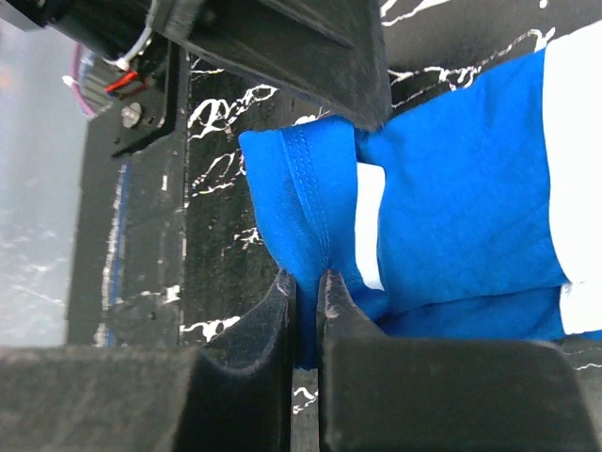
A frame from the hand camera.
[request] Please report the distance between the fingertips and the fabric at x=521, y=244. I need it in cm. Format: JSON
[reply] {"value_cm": 7.2}
